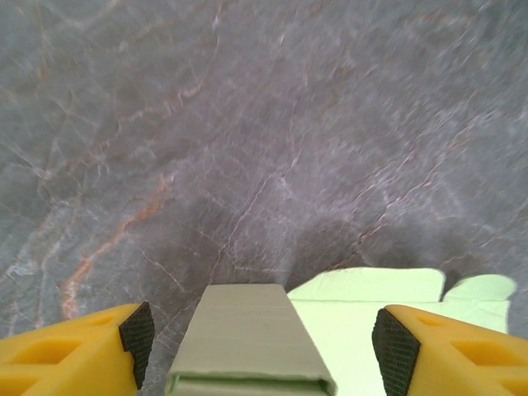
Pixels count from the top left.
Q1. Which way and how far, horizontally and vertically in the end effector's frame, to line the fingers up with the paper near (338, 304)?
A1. It's 4.3 cm right and 6.3 cm down in the gripper's frame.

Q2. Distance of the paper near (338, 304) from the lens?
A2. Approximately 18.5 cm.

